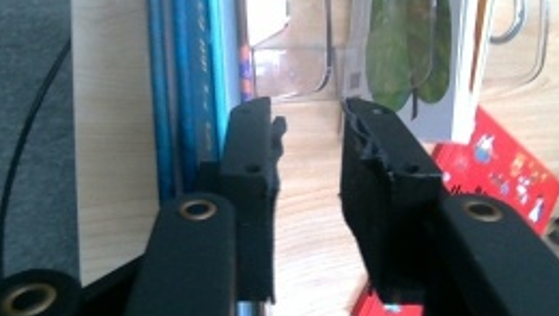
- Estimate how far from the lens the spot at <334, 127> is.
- 423 millimetres
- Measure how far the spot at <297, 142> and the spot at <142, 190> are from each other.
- 137 millimetres
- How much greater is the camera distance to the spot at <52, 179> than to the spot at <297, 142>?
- 507 millimetres
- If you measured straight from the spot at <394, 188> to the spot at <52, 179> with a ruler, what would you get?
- 961 millimetres
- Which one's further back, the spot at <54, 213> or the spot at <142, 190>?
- the spot at <54, 213>
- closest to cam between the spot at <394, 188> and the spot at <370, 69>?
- the spot at <394, 188>
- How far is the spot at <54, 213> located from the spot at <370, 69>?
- 773 millimetres
